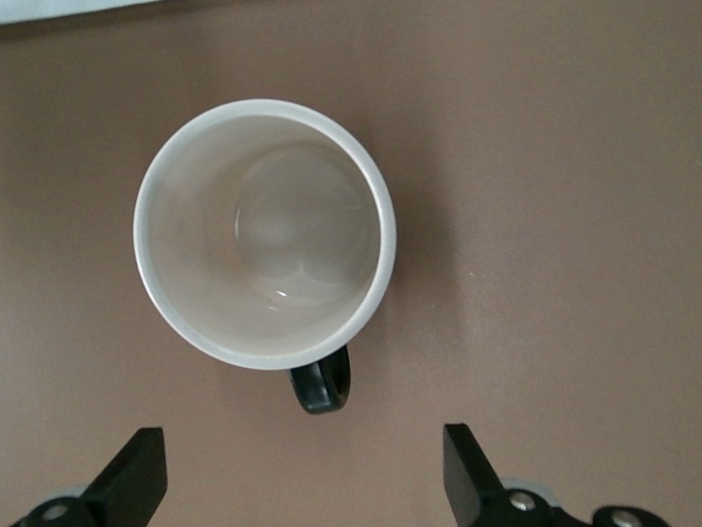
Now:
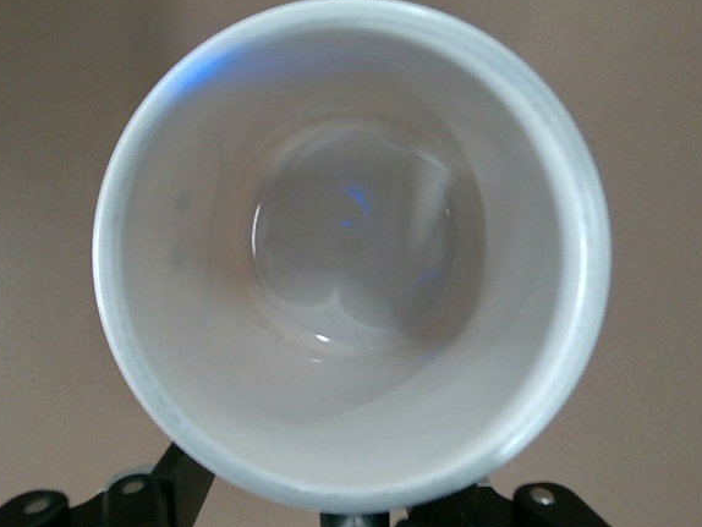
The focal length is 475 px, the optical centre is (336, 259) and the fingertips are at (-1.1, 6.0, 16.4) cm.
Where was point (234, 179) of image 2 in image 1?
[214, 203]
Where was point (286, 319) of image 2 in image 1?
[272, 290]
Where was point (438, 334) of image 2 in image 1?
[373, 277]
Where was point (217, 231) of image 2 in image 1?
[209, 239]
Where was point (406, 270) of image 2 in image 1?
[345, 240]
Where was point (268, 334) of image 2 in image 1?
[261, 301]
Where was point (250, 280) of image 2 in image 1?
[242, 268]
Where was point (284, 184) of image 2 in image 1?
[251, 199]
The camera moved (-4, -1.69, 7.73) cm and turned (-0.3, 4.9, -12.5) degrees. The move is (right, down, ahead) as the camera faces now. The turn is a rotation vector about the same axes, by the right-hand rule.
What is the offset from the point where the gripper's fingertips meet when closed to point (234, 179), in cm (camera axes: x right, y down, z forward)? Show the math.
Match in image 1: (214, 203)
Lens distortion: small
Corrected for the turn = (214, 203) rotated by (0.3, -4.9, 12.5) degrees = (186, 169)
Shift in x = 186 − 234 = -48 px
Pixels from centre = 186 − 336 = -150 px
Depth = (focal length × move right − pixels from centre × move ahead) / shift = (475 × (-4) − (-150) × 7.73) / (-48) = (-1900 − (-1159.5)) / (-48) = -740.5 / (-48) = 15.4 cm
Right of the camera = (x − centre x) × depth / focal length = (234 − 336) × 15.4 / 475 = -3.3 cm
Down from the camera = (y − centre y) × depth / focal length = (179 − 259) × 15.4 / 475 = -2.6 cm
From the fingertips = (right, down, depth) − fingertips = (-3.3, -2.6, 15.4) − (-1.1, 6.0, 16.4) = (-2.2, -8.6, -1.0) cm
Is that point where the fingertips would close? no
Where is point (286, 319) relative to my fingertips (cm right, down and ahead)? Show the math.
Match in image 1: (272, 290)
Lens distortion: small
Corrected for the turn = (272, 290) rotated by (0.3, -4.9, 12.5) degrees = (225, 269)
Shift in x = 225 − 286 = -61 px
Pixels from centre = 225 − 336 = -111 px
Depth = (focal length × move right − pixels from centre × move ahead) / shift = (475 × (-4) − (-111) × 7.73) / (-61) = (-1900 − (-858.03)) / (-61) = -1041.97 / (-61) = 17.1 cm
Right of the camera = (x − centre x) × depth / focal length = (286 − 336) × 17.1 / 475 = -1.8 cm
Down from the camera = (y − centre y) × depth / focal length = (319 − 259) × 17.1 / 475 = 2.2 cm
From the fingertips = (right, down, depth) − fingertips = (-1.8, 2.2, 17.1) − (-1.1, 6.0, 16.4) = (-0.7, -3.8, 0.7) cm
Is that point where the fingertips would close? no
